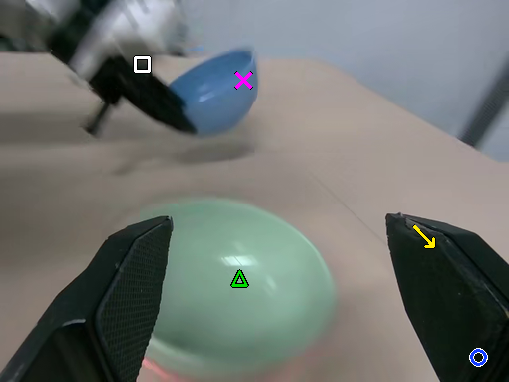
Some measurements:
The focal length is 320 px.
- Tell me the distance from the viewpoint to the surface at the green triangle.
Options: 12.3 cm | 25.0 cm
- 25.0 cm
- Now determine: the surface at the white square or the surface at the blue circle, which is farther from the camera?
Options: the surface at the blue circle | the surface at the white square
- the surface at the white square
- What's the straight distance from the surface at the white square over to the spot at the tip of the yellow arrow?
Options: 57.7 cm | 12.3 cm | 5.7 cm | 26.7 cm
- 26.7 cm
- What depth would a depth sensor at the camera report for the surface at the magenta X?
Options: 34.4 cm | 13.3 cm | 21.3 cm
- 34.4 cm
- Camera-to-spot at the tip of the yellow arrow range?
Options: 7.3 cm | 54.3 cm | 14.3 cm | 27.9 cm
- 7.3 cm
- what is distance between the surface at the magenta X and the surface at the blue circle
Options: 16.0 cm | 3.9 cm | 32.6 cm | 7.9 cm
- 32.6 cm
